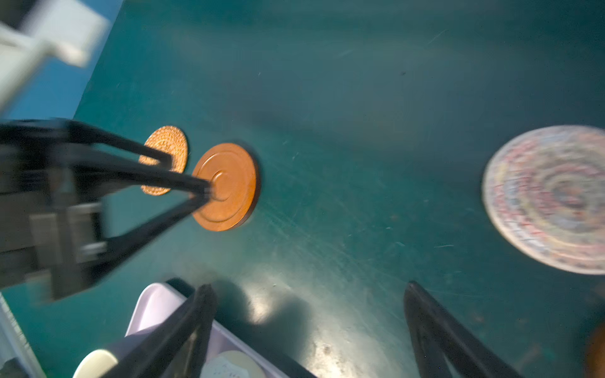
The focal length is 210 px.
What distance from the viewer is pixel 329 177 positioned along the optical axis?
0.242 m

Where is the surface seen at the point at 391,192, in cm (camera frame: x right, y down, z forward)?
(8.9, 1.7, 21.7)

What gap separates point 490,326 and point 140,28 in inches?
27.85

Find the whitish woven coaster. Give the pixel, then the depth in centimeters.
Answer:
(550, 199), 17.0 centimeters

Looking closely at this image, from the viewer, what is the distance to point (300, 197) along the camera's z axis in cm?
25.0

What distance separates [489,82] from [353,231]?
0.622 feet

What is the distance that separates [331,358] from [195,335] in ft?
0.602

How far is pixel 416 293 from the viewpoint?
0.082 m

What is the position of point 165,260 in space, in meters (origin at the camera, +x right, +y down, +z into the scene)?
(-0.197, 0.115, 0.304)

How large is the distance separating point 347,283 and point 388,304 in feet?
0.130

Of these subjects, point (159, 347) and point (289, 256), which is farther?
point (289, 256)

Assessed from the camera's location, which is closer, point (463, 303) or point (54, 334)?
point (463, 303)

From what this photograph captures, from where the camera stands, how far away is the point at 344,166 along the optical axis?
0.783 ft

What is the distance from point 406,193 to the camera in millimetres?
212

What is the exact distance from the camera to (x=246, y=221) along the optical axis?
0.886 ft

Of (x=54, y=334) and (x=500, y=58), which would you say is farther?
(x=54, y=334)

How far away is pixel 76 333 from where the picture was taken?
33.8 cm

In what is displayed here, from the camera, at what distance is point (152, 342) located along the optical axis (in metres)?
0.062
